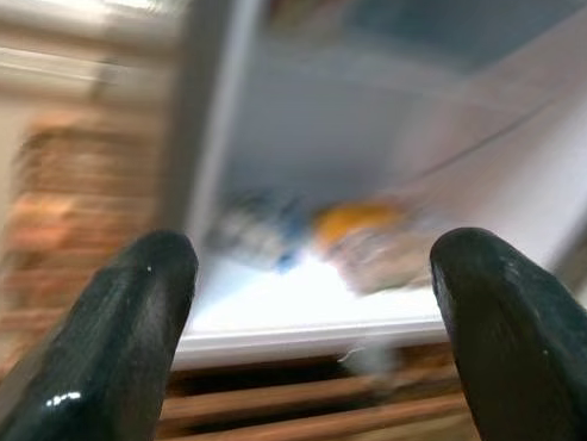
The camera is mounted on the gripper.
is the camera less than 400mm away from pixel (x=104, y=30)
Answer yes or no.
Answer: no
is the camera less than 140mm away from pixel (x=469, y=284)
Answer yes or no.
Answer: yes
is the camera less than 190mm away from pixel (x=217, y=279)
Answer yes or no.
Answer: no
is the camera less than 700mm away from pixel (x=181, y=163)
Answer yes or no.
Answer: yes
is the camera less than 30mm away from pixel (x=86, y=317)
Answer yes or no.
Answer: no
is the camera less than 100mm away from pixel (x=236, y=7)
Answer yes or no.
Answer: no
